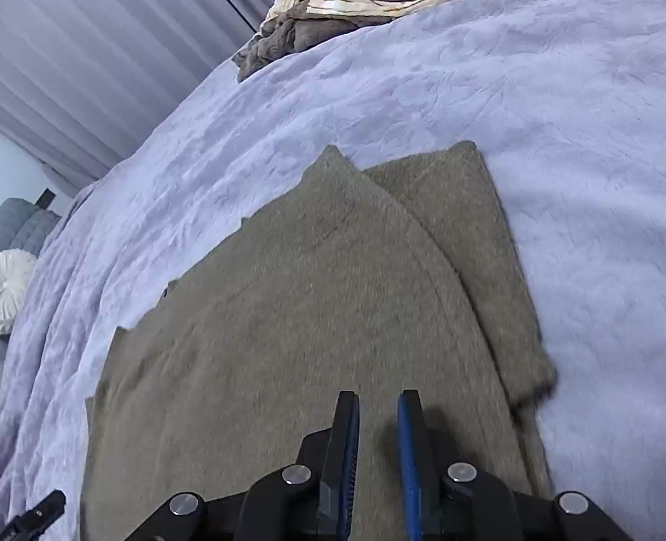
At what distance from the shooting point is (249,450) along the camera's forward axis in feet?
0.562

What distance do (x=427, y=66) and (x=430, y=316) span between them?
0.800ft

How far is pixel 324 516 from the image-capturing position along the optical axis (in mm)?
64

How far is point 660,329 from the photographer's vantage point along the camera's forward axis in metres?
0.094

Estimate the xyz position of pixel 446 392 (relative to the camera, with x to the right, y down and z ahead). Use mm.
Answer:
(43, 47, 131)

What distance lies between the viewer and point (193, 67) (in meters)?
1.536

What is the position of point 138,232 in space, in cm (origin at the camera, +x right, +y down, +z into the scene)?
(-30.9, -6.7, 52.6)

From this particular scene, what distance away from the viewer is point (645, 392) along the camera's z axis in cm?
8.8

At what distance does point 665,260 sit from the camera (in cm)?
10.3

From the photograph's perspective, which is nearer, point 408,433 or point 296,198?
point 408,433

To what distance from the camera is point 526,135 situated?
18.6 centimetres

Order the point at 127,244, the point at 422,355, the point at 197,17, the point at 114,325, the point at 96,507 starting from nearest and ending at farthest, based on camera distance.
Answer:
1. the point at 422,355
2. the point at 96,507
3. the point at 114,325
4. the point at 127,244
5. the point at 197,17

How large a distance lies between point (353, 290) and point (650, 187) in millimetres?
160

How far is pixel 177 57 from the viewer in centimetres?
148.0

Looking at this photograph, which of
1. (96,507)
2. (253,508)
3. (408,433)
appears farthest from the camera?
(96,507)

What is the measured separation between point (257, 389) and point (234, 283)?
10.0cm

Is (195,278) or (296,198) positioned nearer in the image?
(296,198)

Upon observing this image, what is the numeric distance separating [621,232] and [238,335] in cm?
22.2

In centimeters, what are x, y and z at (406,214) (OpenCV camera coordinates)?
(4.0, -3.1, 19.7)

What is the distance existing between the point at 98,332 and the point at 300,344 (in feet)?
1.528

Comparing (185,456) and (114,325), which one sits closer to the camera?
(185,456)

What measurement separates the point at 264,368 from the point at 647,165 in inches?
9.09

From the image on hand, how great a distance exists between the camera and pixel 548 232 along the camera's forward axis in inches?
5.88
